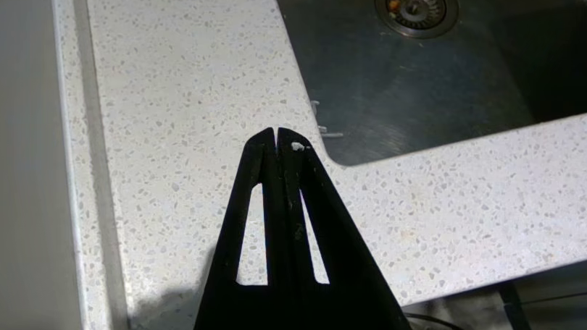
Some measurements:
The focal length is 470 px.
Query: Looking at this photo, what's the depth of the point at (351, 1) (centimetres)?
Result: 66.5 cm
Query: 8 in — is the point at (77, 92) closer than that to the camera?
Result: no
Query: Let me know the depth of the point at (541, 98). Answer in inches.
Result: 24.9 in
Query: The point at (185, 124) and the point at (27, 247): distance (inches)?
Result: 6.1 in
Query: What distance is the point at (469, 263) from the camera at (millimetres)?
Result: 314 mm
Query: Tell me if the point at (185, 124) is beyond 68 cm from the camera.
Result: no
